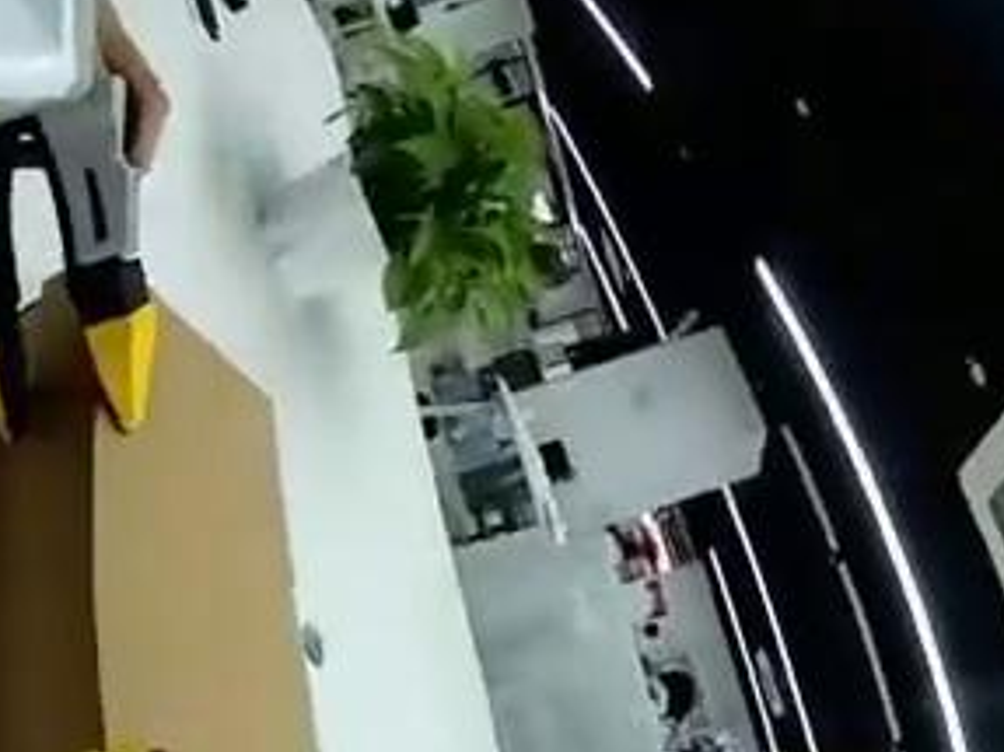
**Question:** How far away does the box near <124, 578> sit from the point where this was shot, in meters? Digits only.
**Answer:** 0.244

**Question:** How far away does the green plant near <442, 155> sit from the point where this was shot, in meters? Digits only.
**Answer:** 0.691

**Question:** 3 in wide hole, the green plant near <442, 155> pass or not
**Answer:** No.

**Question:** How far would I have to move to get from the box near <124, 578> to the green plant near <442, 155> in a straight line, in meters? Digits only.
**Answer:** 0.566

